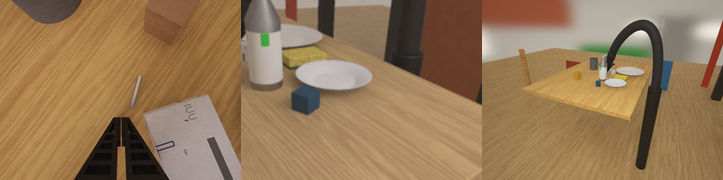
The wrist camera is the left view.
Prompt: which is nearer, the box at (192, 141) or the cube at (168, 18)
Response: Of the box at (192, 141) and the cube at (168, 18), the lower depth value goes to the box.

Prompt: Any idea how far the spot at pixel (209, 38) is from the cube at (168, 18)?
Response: The spot at pixel (209, 38) and the cube at (168, 18) are 56 mm apart.

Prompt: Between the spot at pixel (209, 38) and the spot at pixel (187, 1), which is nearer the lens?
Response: Of the spot at pixel (187, 1) and the spot at pixel (209, 38), nearest the camera position is the spot at pixel (187, 1).

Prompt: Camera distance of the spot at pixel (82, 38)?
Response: Measured from the camera, the spot at pixel (82, 38) is 146 mm away.

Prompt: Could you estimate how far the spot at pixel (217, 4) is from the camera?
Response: Along the camera's viewing axis, the spot at pixel (217, 4) is 134 mm out.

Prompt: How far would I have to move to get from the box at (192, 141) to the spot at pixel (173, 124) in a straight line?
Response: The Euclidean distance from the box at (192, 141) to the spot at pixel (173, 124) measures 15 mm.

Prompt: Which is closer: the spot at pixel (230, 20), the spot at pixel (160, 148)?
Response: From the camera's viewpoint, the closer of the spot at pixel (230, 20) and the spot at pixel (160, 148) is the spot at pixel (160, 148).

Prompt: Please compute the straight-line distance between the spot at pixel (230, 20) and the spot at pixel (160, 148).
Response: The spot at pixel (230, 20) and the spot at pixel (160, 148) sit about 139 mm from each other.

